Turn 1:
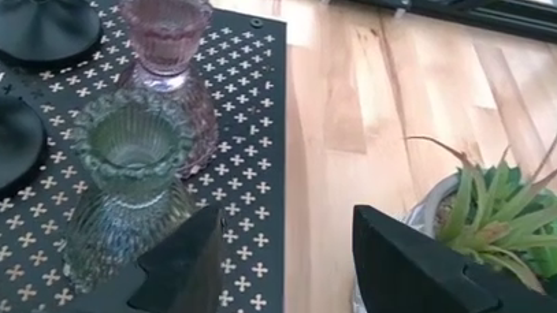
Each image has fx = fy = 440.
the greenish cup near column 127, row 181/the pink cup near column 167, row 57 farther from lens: pink cup
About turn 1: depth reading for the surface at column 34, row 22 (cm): 26.0
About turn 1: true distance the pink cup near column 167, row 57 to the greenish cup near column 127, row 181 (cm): 7.1
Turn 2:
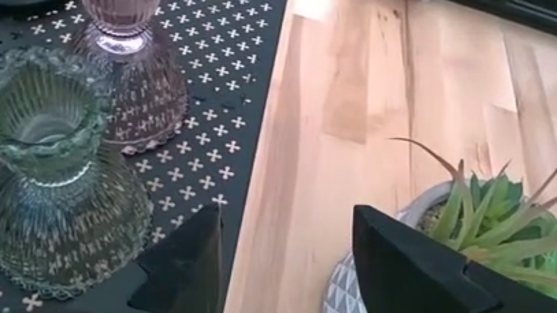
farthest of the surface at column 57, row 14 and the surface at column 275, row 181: surface at column 275, row 181
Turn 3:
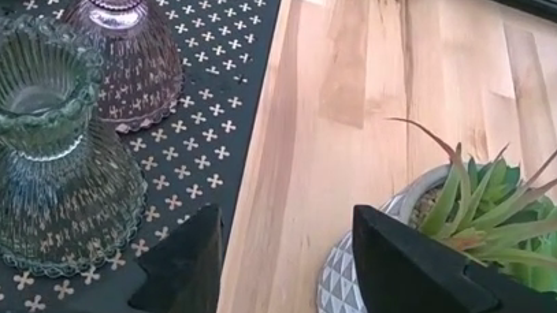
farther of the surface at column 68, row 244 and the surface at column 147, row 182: surface at column 147, row 182
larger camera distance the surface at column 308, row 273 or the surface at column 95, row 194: surface at column 308, row 273
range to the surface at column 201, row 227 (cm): 9.1
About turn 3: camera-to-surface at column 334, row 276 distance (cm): 31.1
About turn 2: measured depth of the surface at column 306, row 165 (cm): 40.6
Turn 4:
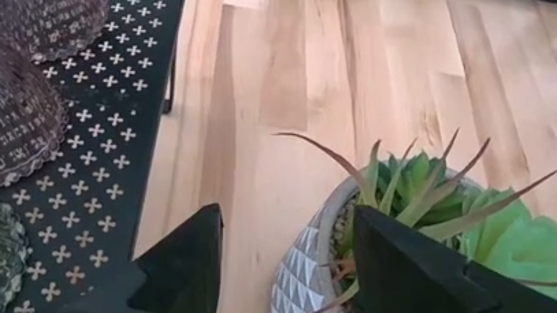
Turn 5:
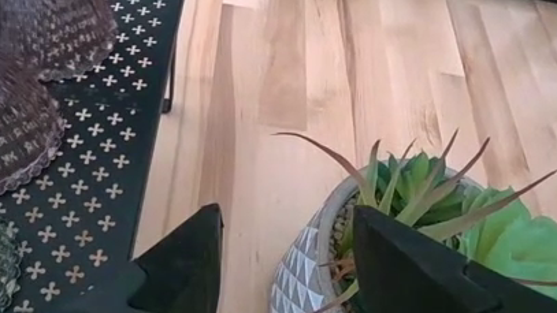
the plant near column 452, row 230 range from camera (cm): 20.4
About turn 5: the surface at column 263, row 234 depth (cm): 35.8
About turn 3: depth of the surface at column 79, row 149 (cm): 14.3
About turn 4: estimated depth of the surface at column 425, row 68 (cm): 50.0
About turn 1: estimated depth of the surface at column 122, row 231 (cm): 17.2
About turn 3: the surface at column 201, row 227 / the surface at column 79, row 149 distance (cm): 7.5
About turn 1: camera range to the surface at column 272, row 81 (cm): 30.1
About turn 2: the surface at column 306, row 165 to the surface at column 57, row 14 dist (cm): 23.9
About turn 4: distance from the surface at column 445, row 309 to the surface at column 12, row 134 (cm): 18.2
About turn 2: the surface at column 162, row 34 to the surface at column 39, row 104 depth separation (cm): 7.2
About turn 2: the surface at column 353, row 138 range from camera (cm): 43.8
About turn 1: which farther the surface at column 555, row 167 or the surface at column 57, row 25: surface at column 555, row 167
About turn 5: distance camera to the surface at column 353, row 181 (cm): 25.0
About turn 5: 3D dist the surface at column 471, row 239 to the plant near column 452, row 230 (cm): 1.3
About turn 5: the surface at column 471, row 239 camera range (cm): 21.0
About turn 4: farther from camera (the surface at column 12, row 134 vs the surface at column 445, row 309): surface at column 12, row 134
